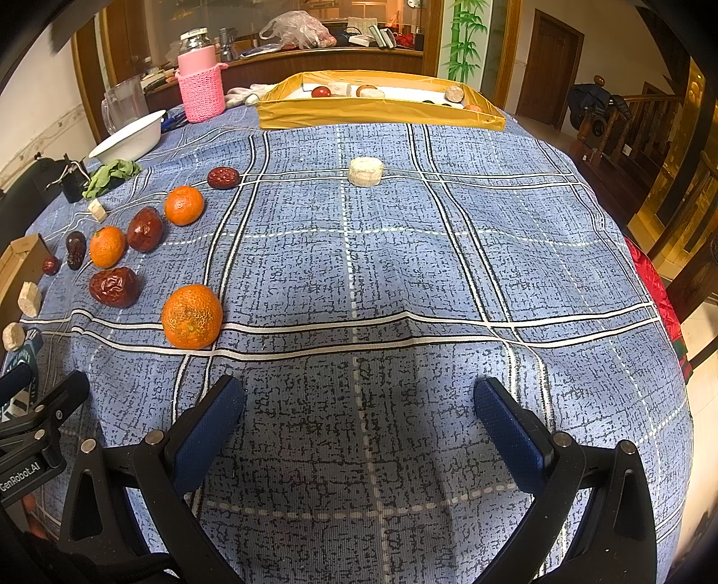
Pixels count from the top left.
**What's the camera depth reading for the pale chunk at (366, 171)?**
7.4 inches

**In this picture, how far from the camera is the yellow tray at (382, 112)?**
10.2 inches

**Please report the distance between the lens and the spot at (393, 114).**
10.2 inches

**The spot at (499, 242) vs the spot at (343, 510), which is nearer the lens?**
the spot at (343, 510)

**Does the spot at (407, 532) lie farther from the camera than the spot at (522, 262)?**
no

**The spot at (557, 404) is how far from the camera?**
3.7 inches

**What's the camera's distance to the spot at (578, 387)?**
3.9 inches

